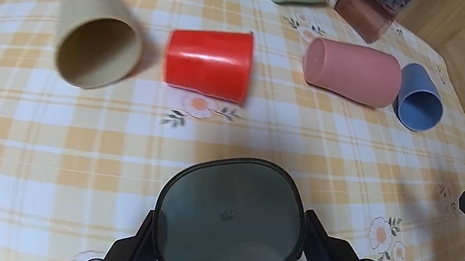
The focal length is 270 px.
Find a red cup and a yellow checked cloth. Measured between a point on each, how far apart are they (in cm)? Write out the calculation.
Red cup: at (209, 63), depth ≈ 19.2 cm
Yellow checked cloth: at (11, 170), depth ≈ 15.4 cm
Offset in the image plane ≈ 17.2 cm
Depth offset = 19.2 − 15.4 = 3.8 cm
Straight-line distance = √(offset in the image plane² + depth offset²) = √(17.2² + 3.8²) = 17.6 cm
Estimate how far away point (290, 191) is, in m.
0.10
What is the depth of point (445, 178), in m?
0.33
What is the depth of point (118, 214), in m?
0.17
